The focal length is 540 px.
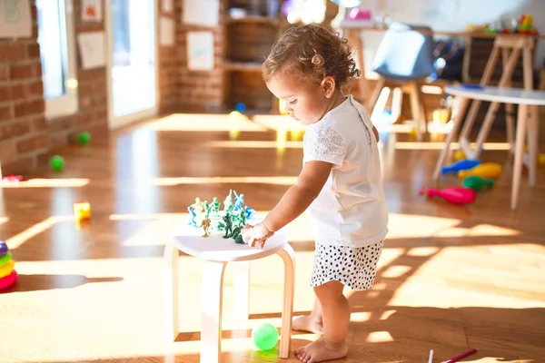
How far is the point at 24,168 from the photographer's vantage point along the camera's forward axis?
2553 millimetres

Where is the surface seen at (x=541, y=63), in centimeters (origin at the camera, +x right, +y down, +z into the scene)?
(213, -93, 424)

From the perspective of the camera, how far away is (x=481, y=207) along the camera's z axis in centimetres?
230

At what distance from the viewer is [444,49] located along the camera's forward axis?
4.28 meters

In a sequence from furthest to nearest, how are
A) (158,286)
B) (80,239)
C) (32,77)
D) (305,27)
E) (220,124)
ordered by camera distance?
(220,124)
(32,77)
(80,239)
(158,286)
(305,27)

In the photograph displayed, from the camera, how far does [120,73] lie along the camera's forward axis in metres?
4.35

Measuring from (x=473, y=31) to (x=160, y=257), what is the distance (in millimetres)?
3163

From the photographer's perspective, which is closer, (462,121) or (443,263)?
(443,263)

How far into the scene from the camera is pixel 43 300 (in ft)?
4.56

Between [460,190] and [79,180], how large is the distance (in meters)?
1.71

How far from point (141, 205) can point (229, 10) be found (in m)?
2.91

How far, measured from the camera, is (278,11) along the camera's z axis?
4535mm

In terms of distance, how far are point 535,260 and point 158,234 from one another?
4.16ft

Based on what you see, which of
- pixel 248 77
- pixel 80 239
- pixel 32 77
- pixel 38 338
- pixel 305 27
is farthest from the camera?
pixel 248 77

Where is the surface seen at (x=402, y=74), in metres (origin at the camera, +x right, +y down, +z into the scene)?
(0.85, -0.70, 3.51)

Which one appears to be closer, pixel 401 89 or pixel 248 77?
pixel 401 89

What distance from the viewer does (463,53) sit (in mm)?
4215

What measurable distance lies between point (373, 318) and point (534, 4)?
3.79 m

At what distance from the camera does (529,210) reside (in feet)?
7.47

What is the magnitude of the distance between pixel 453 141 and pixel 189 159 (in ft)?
6.16

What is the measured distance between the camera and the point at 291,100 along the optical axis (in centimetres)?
103

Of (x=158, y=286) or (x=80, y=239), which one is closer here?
(x=158, y=286)

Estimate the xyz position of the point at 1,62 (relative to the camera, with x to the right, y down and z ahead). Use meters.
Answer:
(-1.17, -0.52, 2.32)
